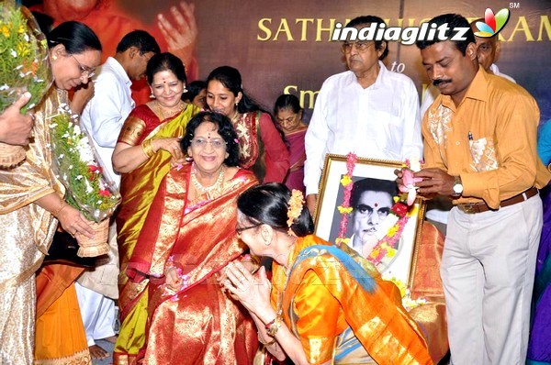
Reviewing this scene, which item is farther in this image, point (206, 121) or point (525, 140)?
point (206, 121)

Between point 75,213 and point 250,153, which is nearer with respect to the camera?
point 75,213

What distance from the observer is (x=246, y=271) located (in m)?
2.46

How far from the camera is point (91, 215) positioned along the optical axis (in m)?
3.13

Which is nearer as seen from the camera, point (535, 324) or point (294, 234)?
point (294, 234)

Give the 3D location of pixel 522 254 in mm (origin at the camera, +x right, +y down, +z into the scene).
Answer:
(1109, 324, 3055)

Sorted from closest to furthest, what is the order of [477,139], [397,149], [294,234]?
1. [294,234]
2. [477,139]
3. [397,149]

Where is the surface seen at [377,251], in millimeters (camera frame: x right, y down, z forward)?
(538, 364, 3564)

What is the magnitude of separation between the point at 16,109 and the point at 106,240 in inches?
31.4

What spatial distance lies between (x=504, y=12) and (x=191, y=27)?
2.03 metres

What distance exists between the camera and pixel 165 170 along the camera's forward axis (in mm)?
3838

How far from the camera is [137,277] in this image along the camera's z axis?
11.6 feet

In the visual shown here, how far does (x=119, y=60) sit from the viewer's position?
438cm

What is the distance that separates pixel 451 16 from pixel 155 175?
1.80 m

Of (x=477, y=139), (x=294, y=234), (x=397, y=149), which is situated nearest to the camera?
(x=294, y=234)

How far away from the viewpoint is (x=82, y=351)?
3566 mm

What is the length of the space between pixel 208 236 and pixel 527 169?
157cm

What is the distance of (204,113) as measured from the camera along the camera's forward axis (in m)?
3.56

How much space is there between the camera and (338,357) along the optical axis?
2582mm

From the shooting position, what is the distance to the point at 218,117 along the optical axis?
11.6 ft

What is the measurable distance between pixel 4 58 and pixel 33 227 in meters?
0.80

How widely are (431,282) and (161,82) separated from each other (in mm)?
1835

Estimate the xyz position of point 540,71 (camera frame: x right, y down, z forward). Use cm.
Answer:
(164, -69, 420)
